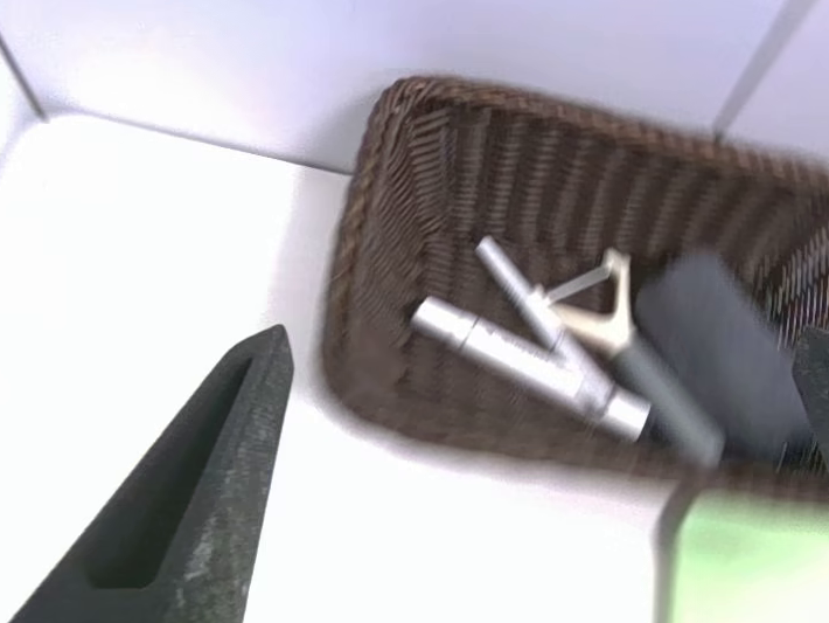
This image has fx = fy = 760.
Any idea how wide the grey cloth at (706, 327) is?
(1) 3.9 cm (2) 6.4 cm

2

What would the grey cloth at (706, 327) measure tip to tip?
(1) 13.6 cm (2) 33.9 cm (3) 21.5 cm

1

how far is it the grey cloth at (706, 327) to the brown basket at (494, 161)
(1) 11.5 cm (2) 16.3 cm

2

